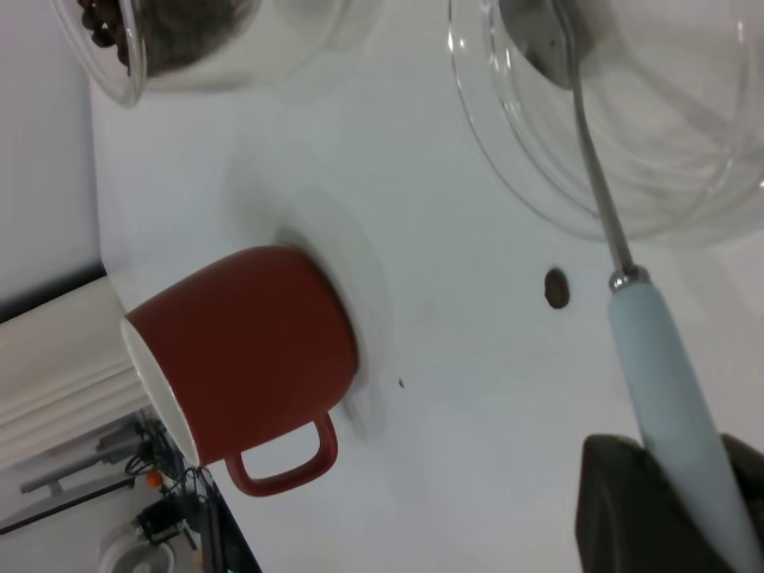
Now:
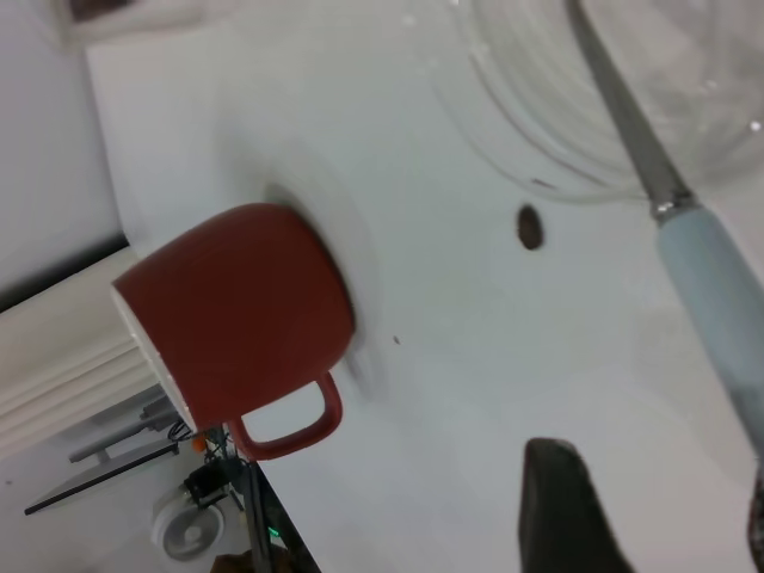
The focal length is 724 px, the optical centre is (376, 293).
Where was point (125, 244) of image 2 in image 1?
[103, 273]
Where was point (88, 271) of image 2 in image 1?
[64, 298]
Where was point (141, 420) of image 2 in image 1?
[96, 453]
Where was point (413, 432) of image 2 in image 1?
[408, 475]
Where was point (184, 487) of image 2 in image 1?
[136, 523]
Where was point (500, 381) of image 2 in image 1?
[508, 428]
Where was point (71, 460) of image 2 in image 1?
[22, 490]
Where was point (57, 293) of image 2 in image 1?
[30, 319]
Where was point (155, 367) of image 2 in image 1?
[155, 400]
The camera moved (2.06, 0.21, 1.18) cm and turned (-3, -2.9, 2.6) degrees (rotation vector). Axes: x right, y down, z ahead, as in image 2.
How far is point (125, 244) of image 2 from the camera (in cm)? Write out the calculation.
Match in image 1: (103, 273)
Lens distortion: small
With the camera's turn undone = (103, 273) rotated by (3, 2.9, -2.6) degrees = (142, 247)
Disparity in x = 142 − 125 = 17 px
Pixels from centre = 142 − 376 = -234 px
Depth = (focal length × move right − pixels from centre × move ahead) ÷ disparity = (724 × 2.06 − (-234) × 1.18) ÷ 17 = (1491.44 − (-276.12)) ÷ 17 = 1767.56 ÷ 17 = 104.0 cm
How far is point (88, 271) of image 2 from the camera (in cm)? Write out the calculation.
Match in image 1: (64, 298)
Lens distortion: small
With the camera's turn undone = (64, 298) rotated by (3, 2.9, -2.6) degrees = (106, 273)
Disparity in x = 106 − 88 = 18 px
Pixels from centre = 106 − 376 = -270 px
Depth = (focal length × move right − pixels from centre × move ahead) ÷ disparity = (724 × 2.06 − (-270) × 1.18) ÷ 18 = (1491.44 − (-318.6)) ÷ 18 = 1810.04 ÷ 18 = 100.6 cm
